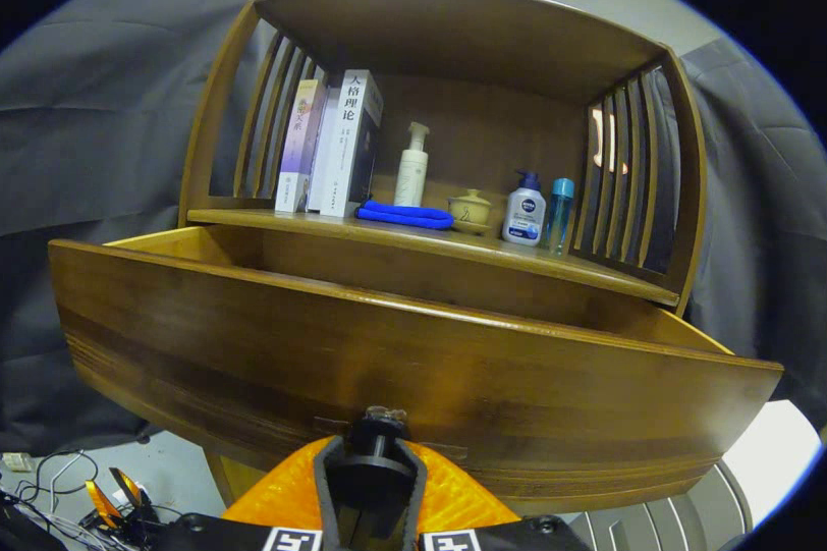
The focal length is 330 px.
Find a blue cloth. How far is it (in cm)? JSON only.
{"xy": [405, 215], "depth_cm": 44.3}
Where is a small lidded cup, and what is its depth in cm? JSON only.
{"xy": [471, 211], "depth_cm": 48.4}
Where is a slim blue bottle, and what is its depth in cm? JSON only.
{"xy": [559, 210], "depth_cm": 45.8}
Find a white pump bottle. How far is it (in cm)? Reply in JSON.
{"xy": [412, 167], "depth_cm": 47.2}
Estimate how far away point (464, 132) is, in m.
0.525
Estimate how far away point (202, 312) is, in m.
0.138
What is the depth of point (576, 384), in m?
0.122
